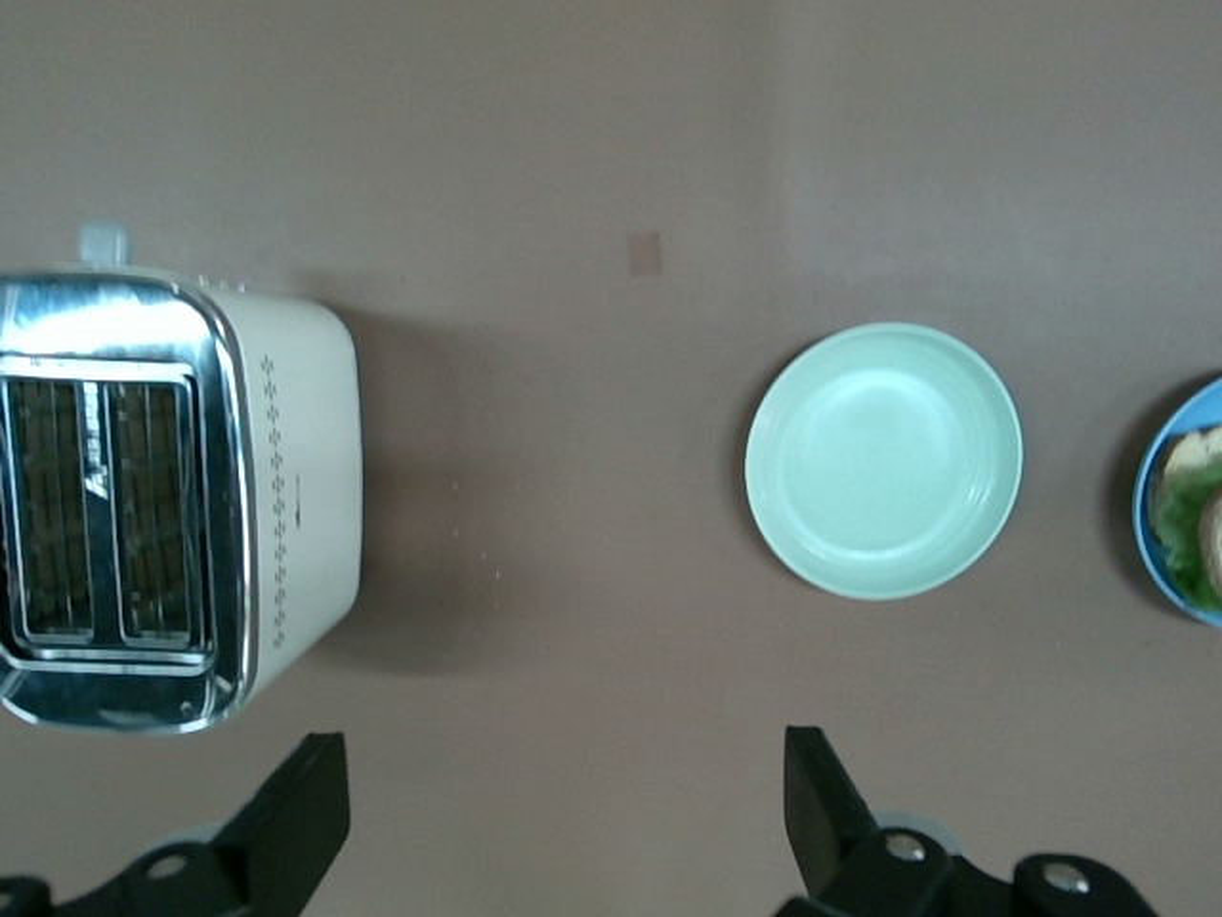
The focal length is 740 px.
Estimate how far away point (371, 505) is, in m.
0.566
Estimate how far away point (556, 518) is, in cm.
56.5
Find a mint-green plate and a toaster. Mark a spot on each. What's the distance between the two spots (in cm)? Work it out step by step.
Mint-green plate: pixel (884, 444), depth: about 54.4 cm
Toaster: pixel (180, 411), depth: about 37.2 cm
Difference across the image: about 41.9 cm
Depth difference = 54.4 - 37.2 = 17.2 cm
Total distance = sqrt(difference across the image^2 + depth difference^2) = sqrt(41.9^2 + 17.2^2) = 45.3 cm
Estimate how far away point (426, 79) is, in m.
0.520
